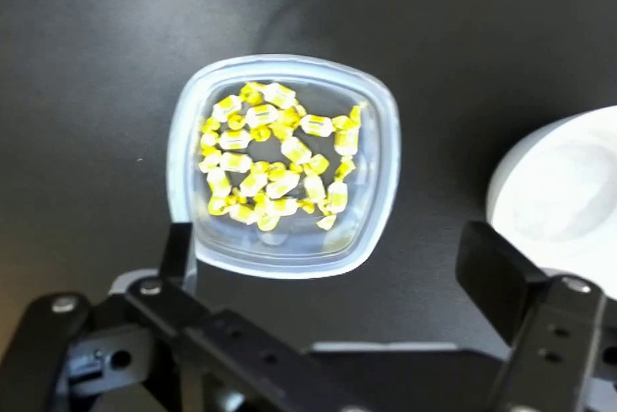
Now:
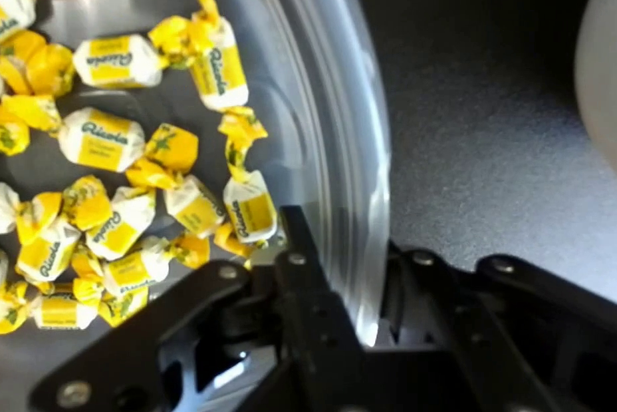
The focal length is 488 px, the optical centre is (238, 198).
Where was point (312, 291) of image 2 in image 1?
on the gripper
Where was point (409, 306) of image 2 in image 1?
on the gripper
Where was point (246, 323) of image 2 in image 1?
on the gripper
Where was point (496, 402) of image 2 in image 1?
on the gripper
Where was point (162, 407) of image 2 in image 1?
on the gripper
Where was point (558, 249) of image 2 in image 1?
hidden
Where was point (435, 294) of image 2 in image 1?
on the gripper
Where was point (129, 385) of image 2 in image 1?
on the gripper
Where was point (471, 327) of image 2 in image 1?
on the gripper
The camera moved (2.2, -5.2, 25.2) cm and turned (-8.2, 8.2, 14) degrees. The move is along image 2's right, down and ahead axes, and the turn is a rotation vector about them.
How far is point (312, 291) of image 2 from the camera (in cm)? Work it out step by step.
Same point in image 1: it moves with the camera, so can't triangulate
Depth by eye ~ 10.6 cm
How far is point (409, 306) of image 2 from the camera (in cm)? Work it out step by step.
Same point in image 1: it moves with the camera, so can't triangulate
Depth by eye ~ 11.2 cm
